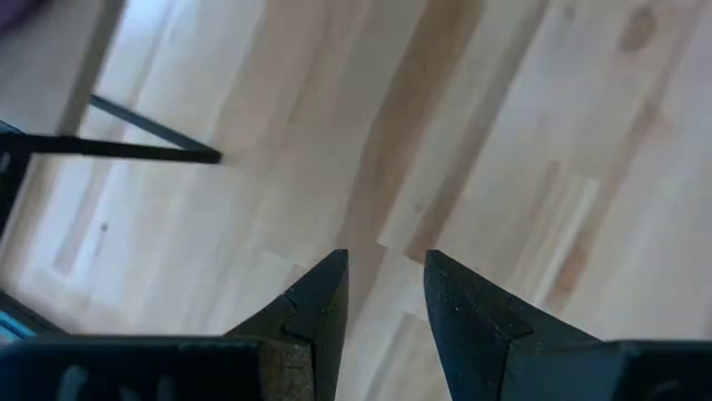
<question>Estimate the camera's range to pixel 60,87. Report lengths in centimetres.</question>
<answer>18.2</answer>
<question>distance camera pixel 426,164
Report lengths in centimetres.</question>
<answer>28.8</answer>
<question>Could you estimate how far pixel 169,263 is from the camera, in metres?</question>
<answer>0.336</answer>
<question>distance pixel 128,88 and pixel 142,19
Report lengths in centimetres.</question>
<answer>6.8</answer>
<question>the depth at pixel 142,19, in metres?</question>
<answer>0.344</answer>
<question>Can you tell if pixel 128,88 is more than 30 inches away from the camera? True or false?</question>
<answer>false</answer>
